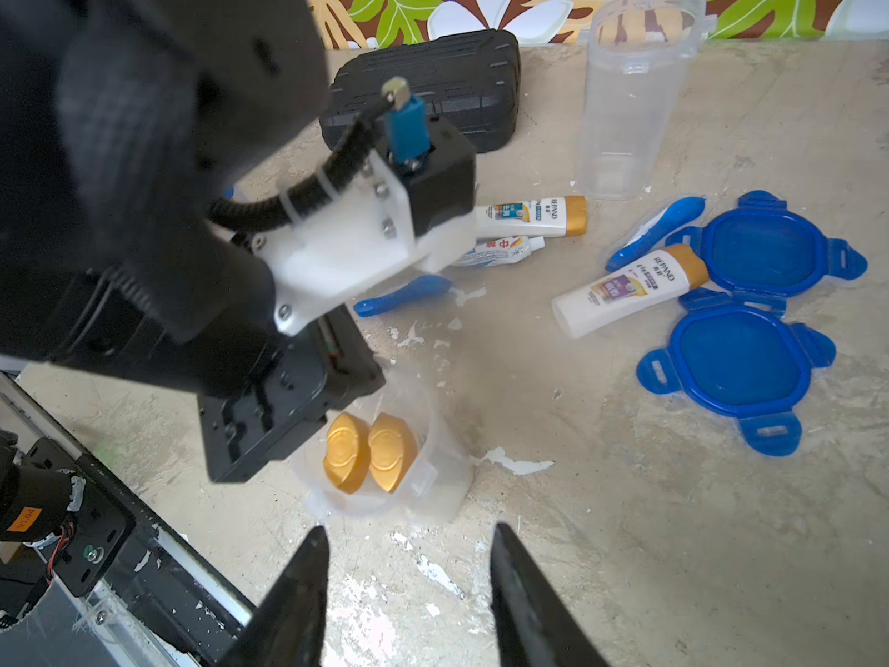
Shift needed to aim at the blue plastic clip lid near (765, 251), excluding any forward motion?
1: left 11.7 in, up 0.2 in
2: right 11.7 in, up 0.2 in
2
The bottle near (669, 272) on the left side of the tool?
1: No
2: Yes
1
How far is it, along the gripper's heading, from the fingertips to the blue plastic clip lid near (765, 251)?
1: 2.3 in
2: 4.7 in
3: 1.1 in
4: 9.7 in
4
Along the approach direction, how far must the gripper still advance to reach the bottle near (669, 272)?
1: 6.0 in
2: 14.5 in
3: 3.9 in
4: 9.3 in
4
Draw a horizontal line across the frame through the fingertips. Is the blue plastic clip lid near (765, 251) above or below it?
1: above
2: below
1
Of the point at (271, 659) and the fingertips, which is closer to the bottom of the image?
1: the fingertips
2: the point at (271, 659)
2
